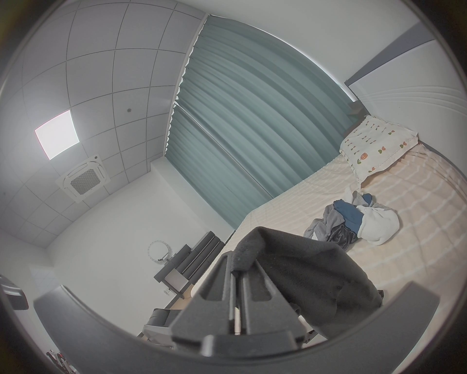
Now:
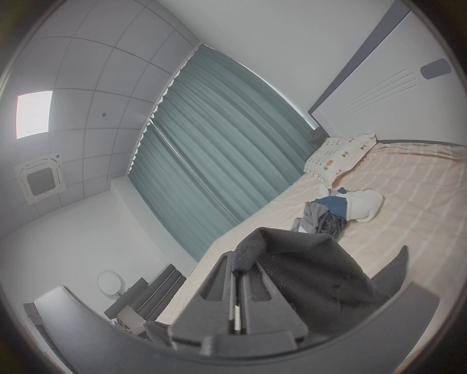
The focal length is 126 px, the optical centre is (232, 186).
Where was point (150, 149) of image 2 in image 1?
[181, 129]
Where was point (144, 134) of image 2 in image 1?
[172, 116]
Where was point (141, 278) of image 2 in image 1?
[186, 245]
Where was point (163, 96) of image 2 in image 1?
[183, 77]
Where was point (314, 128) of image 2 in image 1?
[353, 99]
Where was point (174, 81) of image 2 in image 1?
[190, 59]
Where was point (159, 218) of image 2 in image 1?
[199, 191]
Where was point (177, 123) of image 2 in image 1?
[203, 102]
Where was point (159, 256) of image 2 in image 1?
[200, 224]
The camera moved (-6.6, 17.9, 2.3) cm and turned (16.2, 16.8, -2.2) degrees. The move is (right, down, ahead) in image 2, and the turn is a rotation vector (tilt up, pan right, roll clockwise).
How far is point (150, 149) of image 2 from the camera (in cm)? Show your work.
In image 1: (181, 129)
Lens distortion: too large to triangulate
Depth by eye: about 222.5 cm
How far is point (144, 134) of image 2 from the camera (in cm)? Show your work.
In image 1: (172, 116)
Lens distortion: too large to triangulate
Depth by eye: about 218.9 cm
